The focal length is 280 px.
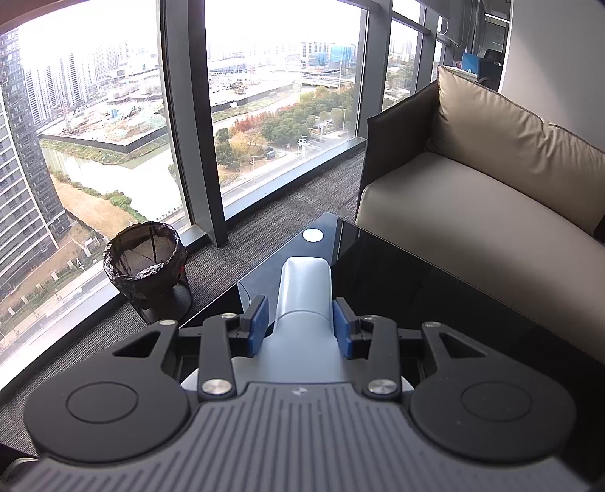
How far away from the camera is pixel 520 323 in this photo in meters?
0.411

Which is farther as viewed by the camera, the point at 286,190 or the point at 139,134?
the point at 286,190

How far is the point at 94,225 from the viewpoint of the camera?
2.756ft

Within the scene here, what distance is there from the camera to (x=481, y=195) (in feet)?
2.797

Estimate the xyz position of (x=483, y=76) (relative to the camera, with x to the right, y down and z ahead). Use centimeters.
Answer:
(258.3, -239.8, 292.7)

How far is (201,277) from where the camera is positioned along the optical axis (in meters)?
1.096

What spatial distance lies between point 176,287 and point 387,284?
2.418 feet

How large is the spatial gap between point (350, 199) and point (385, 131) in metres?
0.806

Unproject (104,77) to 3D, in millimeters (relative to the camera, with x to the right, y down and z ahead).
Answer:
(-652, -533, 615)

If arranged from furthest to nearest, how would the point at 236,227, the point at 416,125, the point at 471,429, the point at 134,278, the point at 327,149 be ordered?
the point at 327,149, the point at 236,227, the point at 416,125, the point at 134,278, the point at 471,429

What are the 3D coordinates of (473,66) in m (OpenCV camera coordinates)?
(2.591, -2.698, 3.097)

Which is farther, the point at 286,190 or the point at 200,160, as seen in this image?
the point at 286,190

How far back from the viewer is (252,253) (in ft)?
4.006

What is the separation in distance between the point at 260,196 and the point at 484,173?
1.100 metres

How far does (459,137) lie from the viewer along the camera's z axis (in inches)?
38.85

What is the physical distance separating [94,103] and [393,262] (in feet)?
3.272

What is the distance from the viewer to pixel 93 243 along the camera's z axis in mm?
863

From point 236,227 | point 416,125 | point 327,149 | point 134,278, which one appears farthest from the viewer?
point 327,149

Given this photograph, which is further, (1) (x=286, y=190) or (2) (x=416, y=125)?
(1) (x=286, y=190)

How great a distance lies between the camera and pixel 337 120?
6.145 ft

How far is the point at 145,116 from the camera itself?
32.20 inches

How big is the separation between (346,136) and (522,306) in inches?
70.87

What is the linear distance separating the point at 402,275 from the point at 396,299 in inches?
2.21
